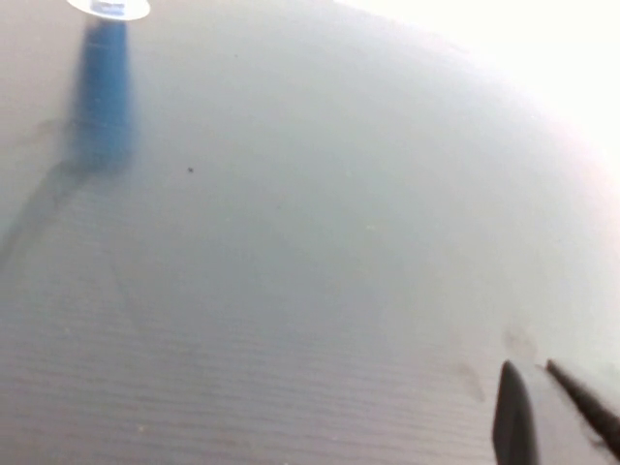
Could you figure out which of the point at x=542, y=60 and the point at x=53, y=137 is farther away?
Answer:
The point at x=542, y=60
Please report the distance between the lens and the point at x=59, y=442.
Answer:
~6.5 inches
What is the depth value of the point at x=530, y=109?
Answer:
~19.8 inches
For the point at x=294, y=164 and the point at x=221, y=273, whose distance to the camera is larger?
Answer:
The point at x=294, y=164
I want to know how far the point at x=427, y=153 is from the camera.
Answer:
~15.1 inches
